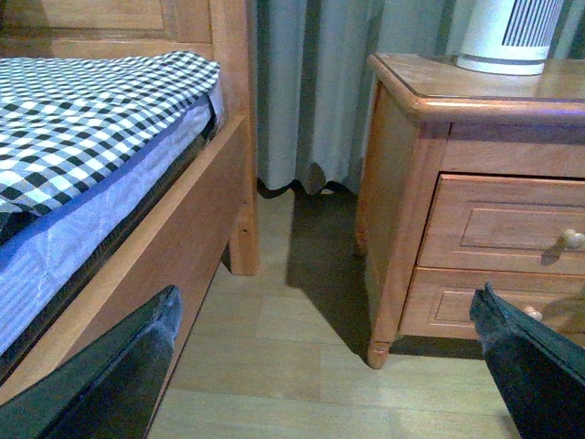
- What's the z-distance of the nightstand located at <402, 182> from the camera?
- 0.477 meters
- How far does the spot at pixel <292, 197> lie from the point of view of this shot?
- 1.207 meters
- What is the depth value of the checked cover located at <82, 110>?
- 0.345 meters
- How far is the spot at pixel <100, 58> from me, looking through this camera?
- 0.642 meters
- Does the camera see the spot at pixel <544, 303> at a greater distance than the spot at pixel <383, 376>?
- nope
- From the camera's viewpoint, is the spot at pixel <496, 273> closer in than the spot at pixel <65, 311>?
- nope
